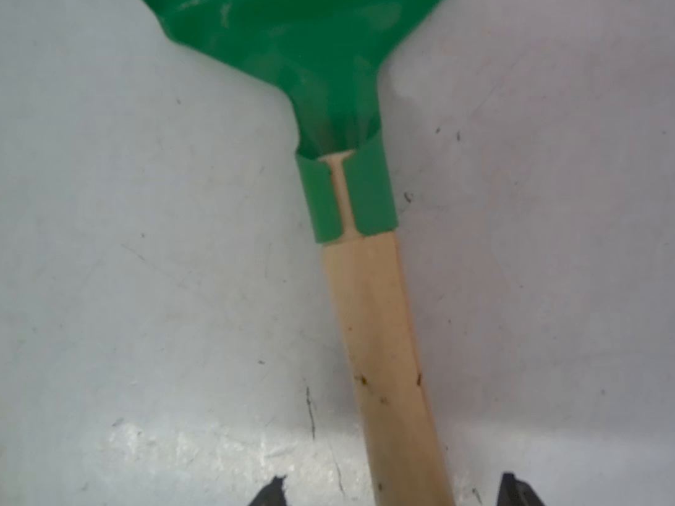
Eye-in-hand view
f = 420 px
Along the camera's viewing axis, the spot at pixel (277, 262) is 10.8 centimetres out.
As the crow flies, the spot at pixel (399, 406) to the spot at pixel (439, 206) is 4.6 centimetres.
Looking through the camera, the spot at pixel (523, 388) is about 10.5 centimetres away.
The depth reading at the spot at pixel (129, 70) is 10.6 centimetres.
